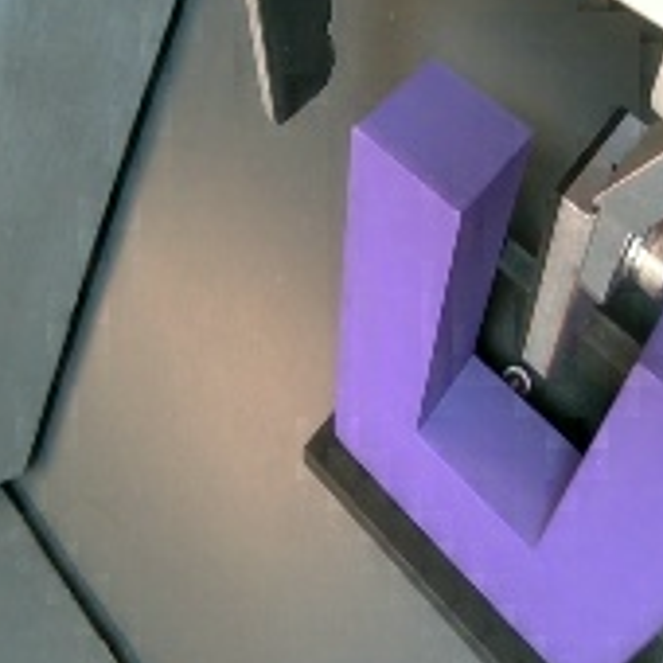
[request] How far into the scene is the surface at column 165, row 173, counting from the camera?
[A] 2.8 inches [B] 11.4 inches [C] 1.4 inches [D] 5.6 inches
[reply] [B]
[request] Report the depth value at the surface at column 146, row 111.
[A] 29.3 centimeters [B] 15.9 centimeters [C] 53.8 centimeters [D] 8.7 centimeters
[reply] [A]
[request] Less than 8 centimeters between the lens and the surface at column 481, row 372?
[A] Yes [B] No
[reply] [B]
